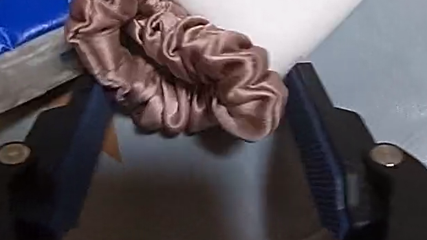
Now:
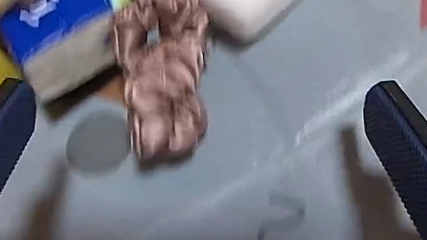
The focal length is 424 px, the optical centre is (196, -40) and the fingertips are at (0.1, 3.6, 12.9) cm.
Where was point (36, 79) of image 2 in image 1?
out of view
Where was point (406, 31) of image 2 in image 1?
out of view
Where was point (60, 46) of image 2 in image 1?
out of view
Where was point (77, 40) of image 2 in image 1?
[20, 56]
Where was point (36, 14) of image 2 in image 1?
out of view
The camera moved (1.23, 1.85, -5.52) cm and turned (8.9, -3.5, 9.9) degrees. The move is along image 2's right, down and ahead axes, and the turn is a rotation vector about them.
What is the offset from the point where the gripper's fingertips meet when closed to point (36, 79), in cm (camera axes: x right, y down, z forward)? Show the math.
Same point in image 1: out of view, so can't triangulate
Estimated depth ≈ 15.3 cm
Right of the camera ≈ -6.3 cm
Down from the camera ≈ 4.6 cm
From the fingertips = (right, down, depth) - fingertips = (-6.3, 4.6, 15.3) - (0.1, 3.6, 12.9) = (-6.4, 1.0, 2.4) cm
Is that point where the fingertips would close? no
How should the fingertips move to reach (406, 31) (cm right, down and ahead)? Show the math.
Same point in image 1: out of view, so can't triangulate
Estimated depth ≈ 15.2 cm
Right of the camera ≈ 8.3 cm
Down from the camera ≈ 2.8 cm
From the fingertips = (right, down, depth) - fingertips = (8.3, 2.8, 15.2) - (0.1, 3.6, 12.9) = (8.2, -0.8, 2.3) cm
Is that point where the fingertips would close? no
